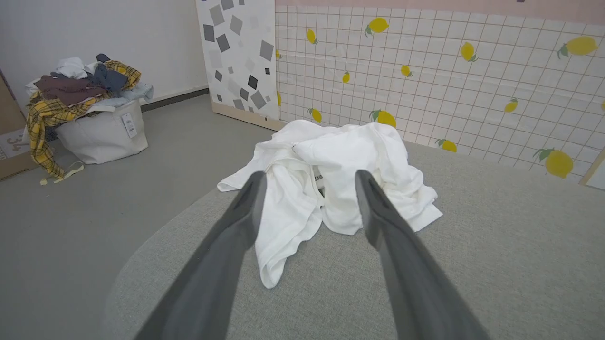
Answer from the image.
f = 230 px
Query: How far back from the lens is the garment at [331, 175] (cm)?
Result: 28.4 centimeters
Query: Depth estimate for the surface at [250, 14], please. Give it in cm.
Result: 107.7 centimeters
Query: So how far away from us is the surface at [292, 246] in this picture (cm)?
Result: 24.5 centimeters
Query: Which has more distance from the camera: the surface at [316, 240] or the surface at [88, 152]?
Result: the surface at [88, 152]
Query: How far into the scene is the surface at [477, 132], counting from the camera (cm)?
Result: 83.9 centimeters
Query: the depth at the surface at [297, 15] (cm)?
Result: 97.2 centimeters
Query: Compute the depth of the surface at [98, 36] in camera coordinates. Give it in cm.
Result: 123.6 centimeters
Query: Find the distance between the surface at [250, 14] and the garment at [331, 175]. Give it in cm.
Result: 112.9 centimeters
